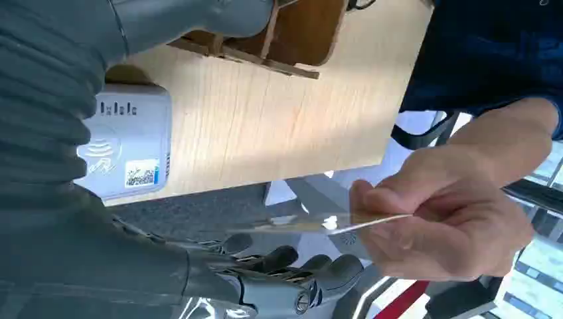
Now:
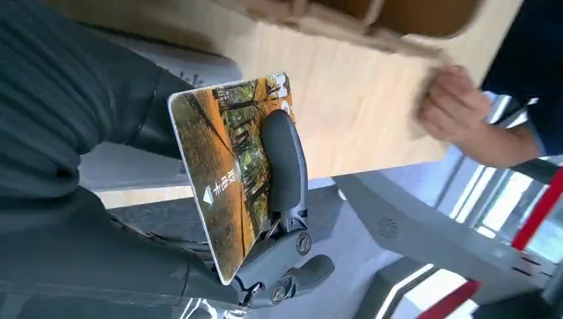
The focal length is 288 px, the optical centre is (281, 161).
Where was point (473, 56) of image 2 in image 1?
[391, 76]
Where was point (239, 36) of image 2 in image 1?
[186, 64]
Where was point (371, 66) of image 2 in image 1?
[302, 86]
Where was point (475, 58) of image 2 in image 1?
[393, 77]
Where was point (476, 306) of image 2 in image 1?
[429, 298]
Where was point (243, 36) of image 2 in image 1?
[190, 65]
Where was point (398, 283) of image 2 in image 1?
[365, 292]
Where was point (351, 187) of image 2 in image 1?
[310, 199]
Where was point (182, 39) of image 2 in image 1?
[138, 68]
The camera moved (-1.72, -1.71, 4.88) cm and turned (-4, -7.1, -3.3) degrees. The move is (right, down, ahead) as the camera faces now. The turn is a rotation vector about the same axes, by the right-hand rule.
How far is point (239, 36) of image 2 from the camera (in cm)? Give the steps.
Match in image 1: (186, 64)
Lens distortion: small
Corrected for the turn = (186, 64) rotated by (4, 7.1, 3.3) degrees = (228, 40)
Shift in x = 228 - 239 = -11 px
Pixels from centre = 228 - 281 = -53 px
Depth = (focal length * move right - pixels from centre * move ahead) / shift = (288 * (-1.72) - (-53) * 4.88) / (-11) = (-495.36 - (-258.64)) / (-11) = -236.72 / (-11) = 21.5 cm
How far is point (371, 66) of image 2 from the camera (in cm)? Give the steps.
Match in image 1: (302, 86)
Lens distortion: small
Corrected for the turn = (302, 86) rotated by (4, 7.1, 3.3) degrees = (344, 65)
Shift in x = 344 - 371 = -27 px
Pixels from centre = 344 - 281 = 63 px
Depth = (focal length * move right - pixels from centre * move ahead) / shift = (288 * (-1.72) - 63 * 4.88) / (-27) = (-495.36 - 307.44) / (-27) = -802.8 / (-27) = 29.7 cm
